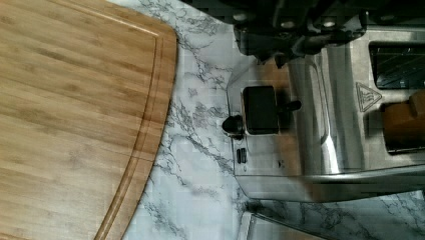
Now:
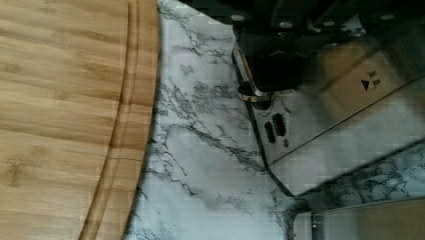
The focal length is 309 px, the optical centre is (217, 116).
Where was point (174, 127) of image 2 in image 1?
[177, 136]
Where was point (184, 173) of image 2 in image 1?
[180, 169]
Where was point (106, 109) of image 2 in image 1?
[133, 123]
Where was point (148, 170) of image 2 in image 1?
[156, 165]
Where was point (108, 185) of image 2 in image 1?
[130, 175]
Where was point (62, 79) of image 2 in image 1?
[105, 99]
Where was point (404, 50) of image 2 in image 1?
[298, 158]
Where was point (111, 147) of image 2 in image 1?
[134, 149]
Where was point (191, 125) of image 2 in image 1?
[190, 136]
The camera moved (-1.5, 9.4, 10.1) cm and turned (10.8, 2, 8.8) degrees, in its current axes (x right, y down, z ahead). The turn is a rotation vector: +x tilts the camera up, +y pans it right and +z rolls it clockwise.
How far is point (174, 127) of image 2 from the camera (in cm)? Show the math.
Same point in image 1: (177, 136)
Lens distortion: small
Without the rotation = (177, 136) rotated by (-10.8, -2, -8.8) degrees = (173, 203)
Shift in y = 203 - 127 = 76 px
Pixels from centre = 203 - 116 = 87 px
Depth = (focal length × move down - pixels from centre × move ahead) / shift = (309 × 9.4 - 87 × 10.1) / 76 = (2904.6 - 878.7) / 76 = 2025.9 / 76 = 26.7 cm
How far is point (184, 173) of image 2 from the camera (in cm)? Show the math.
Same point in image 1: (180, 169)
Lens distortion: small
Without the rotation = (180, 169) rotated by (-10.8, -2, -8.8) degrees = (180, 238)
Shift in y = 238 - 173 = 65 px
Pixels from centre = 238 - 116 = 122 px
Depth = (focal length × move down - pixels from centre × move ahead) / shift = (309 × 9.4 - 122 × 10.1) / 65 = (2904.6 - 1232.2) / 65 = 1672.4 / 65 = 25.7 cm
